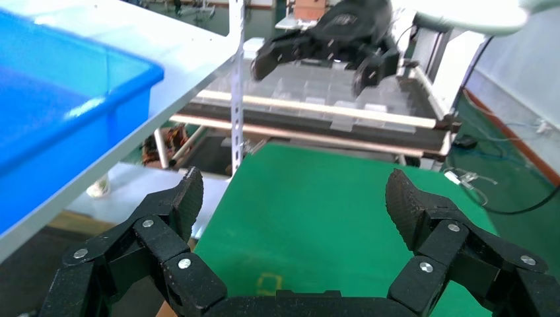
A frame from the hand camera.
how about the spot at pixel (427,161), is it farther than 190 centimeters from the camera No.
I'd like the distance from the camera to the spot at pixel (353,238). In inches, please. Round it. 22 inches.
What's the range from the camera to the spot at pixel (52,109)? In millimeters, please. 323 millimeters.
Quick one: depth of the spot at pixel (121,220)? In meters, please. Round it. 0.68 meters.
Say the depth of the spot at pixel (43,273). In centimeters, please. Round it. 52 centimeters.
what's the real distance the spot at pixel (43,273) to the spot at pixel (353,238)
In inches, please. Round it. 23 inches.
